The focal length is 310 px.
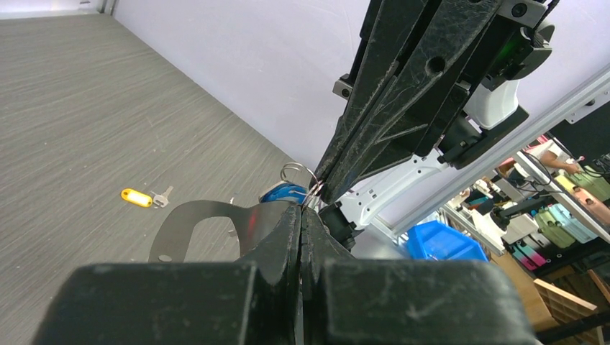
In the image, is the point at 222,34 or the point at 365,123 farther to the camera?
the point at 222,34

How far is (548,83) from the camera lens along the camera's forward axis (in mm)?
658

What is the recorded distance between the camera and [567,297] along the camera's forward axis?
261.7 cm

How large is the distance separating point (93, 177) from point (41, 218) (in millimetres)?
99

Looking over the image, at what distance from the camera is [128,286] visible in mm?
33

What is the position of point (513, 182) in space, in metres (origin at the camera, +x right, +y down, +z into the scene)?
(0.631, 0.025, 0.932)

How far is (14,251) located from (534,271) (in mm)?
4983

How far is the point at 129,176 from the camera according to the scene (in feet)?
1.746

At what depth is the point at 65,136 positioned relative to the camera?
0.506m

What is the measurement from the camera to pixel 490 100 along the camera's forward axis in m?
0.375

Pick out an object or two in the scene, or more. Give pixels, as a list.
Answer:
- blue key [282, 192]

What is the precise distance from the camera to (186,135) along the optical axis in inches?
26.94

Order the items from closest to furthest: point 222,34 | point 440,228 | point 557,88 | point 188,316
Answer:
1. point 188,316
2. point 557,88
3. point 222,34
4. point 440,228

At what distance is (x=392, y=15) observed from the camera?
14.6cm

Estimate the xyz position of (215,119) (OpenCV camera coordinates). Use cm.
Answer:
(-22.5, -13.9, 78.4)

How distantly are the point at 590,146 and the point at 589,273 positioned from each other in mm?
3551

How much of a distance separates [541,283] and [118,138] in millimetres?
3530

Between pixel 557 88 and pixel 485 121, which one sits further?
pixel 557 88
